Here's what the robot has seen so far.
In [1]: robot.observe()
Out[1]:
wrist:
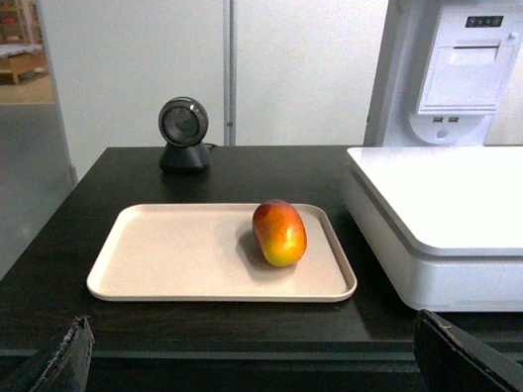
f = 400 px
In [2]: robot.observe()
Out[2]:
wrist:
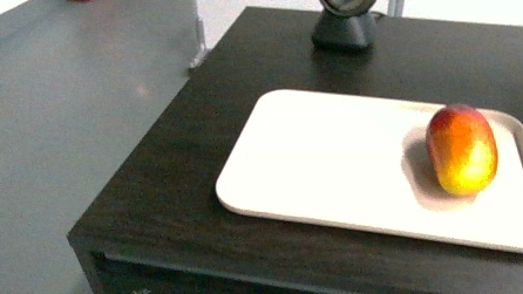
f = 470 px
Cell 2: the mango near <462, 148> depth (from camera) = 42.2 cm
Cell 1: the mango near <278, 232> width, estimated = 6.0 cm
